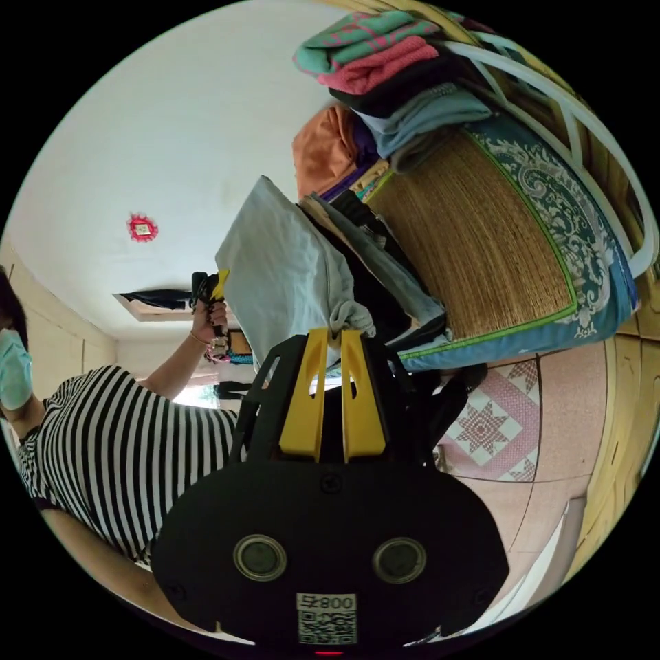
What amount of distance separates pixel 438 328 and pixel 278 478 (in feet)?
0.849

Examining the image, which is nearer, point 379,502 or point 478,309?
point 379,502

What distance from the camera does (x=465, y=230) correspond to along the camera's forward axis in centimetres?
25.2

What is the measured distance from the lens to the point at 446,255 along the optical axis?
0.954 ft

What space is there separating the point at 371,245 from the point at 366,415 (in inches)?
9.14

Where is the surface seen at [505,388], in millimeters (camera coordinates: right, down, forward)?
(657, 201, 553)

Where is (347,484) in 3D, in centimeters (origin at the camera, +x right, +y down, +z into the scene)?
(0.4, 4.1, 4.4)

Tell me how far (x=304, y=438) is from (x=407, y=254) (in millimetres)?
392

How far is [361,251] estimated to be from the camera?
0.245m

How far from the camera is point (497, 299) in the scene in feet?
0.737

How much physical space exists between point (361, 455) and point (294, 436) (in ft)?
0.080

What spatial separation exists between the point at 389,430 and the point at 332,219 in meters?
0.287

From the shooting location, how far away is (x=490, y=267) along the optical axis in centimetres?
22.8

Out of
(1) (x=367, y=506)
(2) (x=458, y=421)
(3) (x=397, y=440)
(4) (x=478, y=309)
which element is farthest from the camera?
(2) (x=458, y=421)

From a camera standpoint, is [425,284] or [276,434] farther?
[425,284]

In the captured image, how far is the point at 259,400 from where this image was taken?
0.243 feet

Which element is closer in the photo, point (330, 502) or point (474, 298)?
point (330, 502)

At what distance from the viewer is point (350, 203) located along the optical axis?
288mm

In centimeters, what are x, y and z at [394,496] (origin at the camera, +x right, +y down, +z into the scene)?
(1.6, 4.4, 4.1)

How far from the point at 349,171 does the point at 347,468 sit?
0.483 m

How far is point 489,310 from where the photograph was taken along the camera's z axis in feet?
0.776

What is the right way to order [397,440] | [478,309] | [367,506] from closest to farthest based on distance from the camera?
[367,506], [397,440], [478,309]

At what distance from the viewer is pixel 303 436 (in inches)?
2.48
